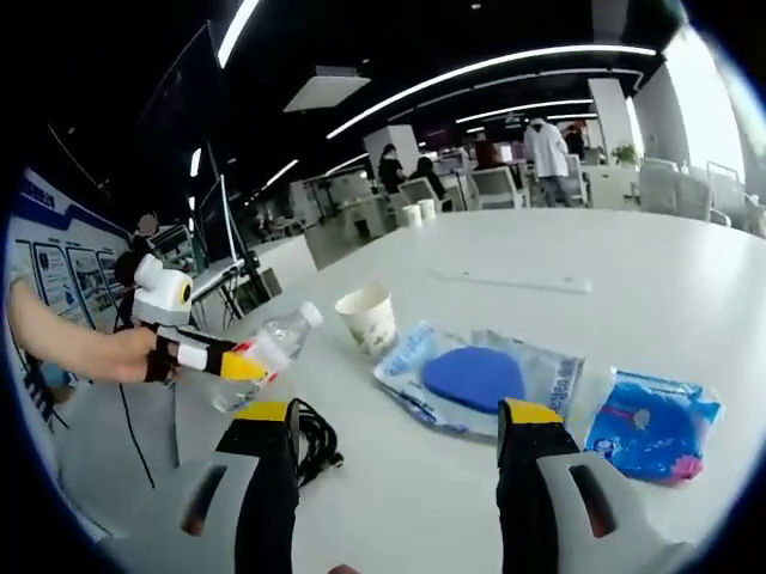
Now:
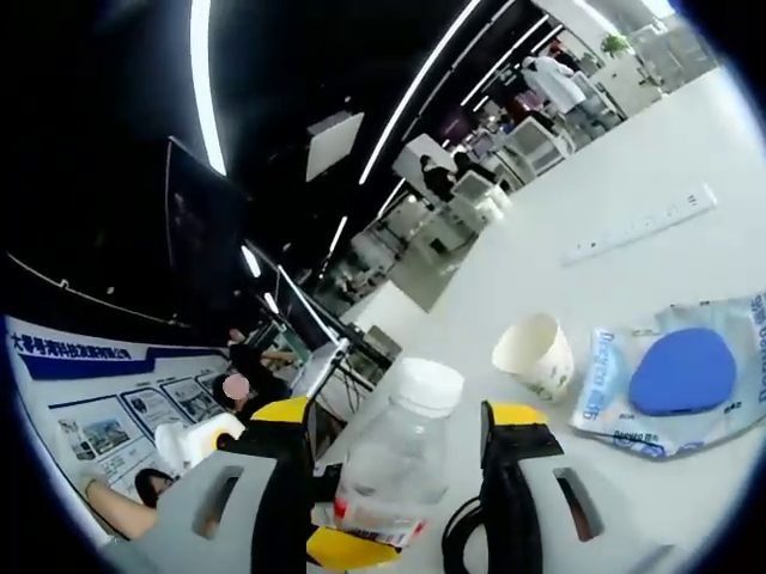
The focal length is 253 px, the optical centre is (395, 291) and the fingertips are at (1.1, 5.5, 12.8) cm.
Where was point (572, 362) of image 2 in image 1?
[392, 332]
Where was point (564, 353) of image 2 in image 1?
[385, 319]
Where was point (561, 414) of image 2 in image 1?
[367, 363]
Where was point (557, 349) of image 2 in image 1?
[380, 312]
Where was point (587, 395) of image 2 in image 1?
[392, 358]
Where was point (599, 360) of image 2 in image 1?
[412, 340]
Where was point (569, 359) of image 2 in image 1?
[388, 326]
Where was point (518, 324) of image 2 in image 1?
[365, 288]
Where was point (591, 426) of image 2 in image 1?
[386, 380]
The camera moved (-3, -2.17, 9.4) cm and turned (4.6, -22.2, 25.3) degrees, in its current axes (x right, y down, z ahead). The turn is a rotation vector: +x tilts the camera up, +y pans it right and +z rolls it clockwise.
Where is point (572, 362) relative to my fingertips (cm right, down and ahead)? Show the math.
In image 1: (392, 332)
Lens distortion: too large to triangulate
Depth by eye ≈ 19.4 cm
Right of the camera ≈ 17.1 cm
Down from the camera ≈ 7.0 cm
From the fingertips = (right, down, depth) - fingertips = (17.1, 7.0, 19.4) - (1.1, 5.5, 12.8) = (16.0, 1.5, 6.6) cm
Between the fingers? no
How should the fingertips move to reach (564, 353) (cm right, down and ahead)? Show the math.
In image 1: (385, 319)
Lens distortion: too large to triangulate
Depth by eye ≈ 18.7 cm
Right of the camera ≈ 15.2 cm
Down from the camera ≈ 5.6 cm
From the fingertips = (right, down, depth) - fingertips = (15.2, 5.6, 18.7) - (1.1, 5.5, 12.8) = (14.1, 0.1, 5.9) cm
Between the fingers? no
